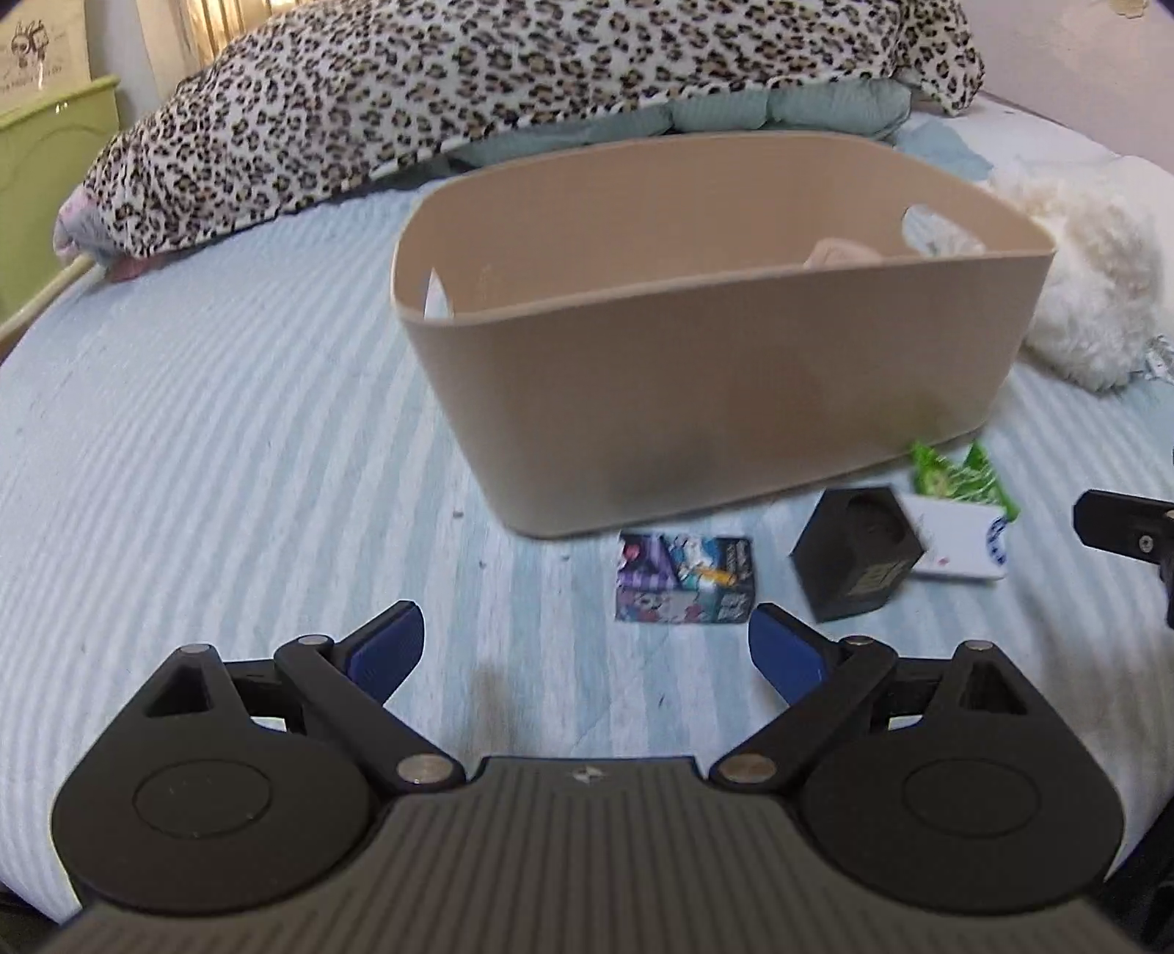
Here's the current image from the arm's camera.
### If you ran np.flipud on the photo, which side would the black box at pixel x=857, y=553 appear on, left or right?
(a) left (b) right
b

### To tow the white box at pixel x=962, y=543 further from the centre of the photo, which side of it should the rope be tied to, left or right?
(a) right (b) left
a

